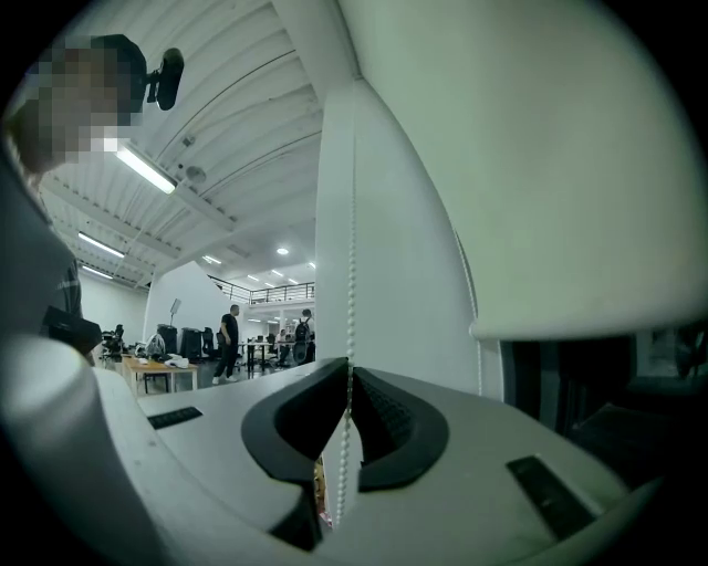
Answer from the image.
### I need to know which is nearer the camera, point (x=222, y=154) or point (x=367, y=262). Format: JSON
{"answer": "point (x=367, y=262)"}

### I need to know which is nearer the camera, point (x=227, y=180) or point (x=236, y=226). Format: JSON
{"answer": "point (x=227, y=180)"}

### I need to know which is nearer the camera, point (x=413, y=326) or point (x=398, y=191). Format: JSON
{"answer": "point (x=413, y=326)"}

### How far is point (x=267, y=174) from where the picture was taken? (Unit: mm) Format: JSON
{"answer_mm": 1486}

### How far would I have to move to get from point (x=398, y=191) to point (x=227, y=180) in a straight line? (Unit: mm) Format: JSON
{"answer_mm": 2098}

